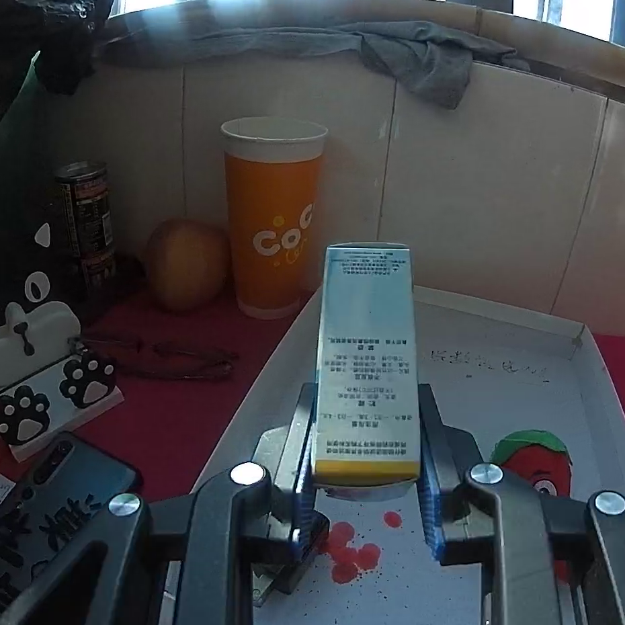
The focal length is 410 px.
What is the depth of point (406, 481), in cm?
8.5
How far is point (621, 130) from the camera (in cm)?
32.1
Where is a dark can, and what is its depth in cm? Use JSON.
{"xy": [81, 182], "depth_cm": 29.1}
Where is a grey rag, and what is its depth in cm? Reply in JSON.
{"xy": [432, 58], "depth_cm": 30.0}
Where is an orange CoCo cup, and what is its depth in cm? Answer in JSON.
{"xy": [271, 154], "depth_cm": 28.2}
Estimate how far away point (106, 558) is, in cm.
5.0
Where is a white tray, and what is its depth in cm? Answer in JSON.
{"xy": [503, 370], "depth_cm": 34.6}
